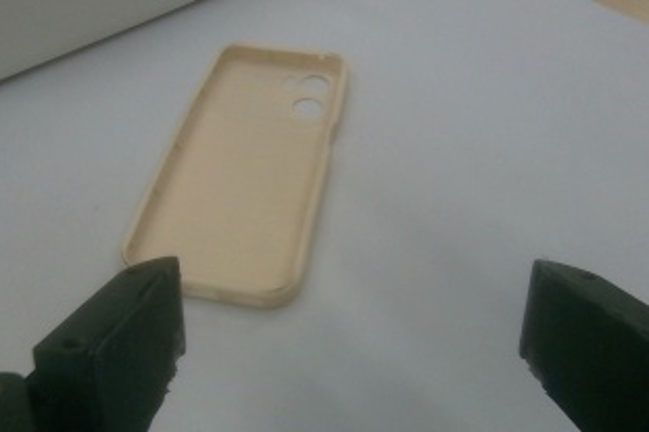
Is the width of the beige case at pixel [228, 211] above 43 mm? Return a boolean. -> true
